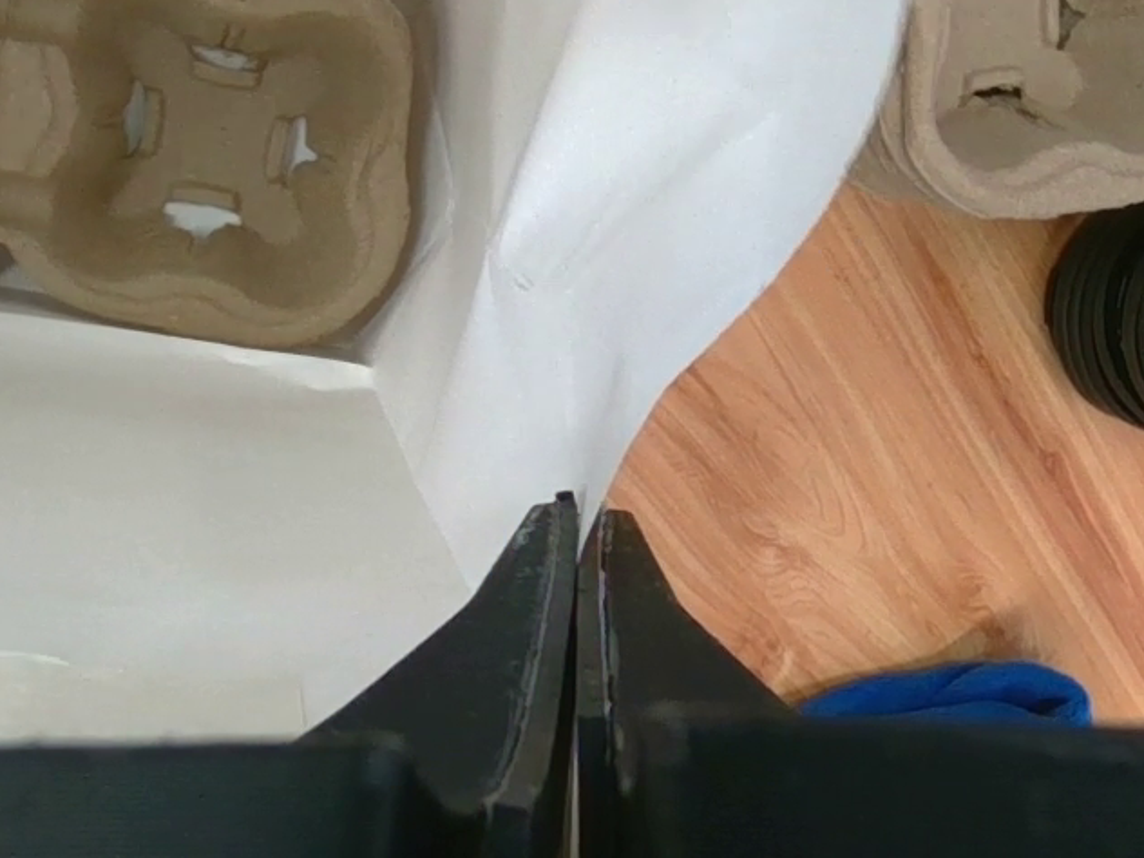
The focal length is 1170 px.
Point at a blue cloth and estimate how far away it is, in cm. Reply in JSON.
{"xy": [954, 692], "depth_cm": 43.8}
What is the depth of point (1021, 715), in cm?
42.3
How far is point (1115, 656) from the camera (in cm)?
48.0
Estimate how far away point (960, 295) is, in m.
0.42
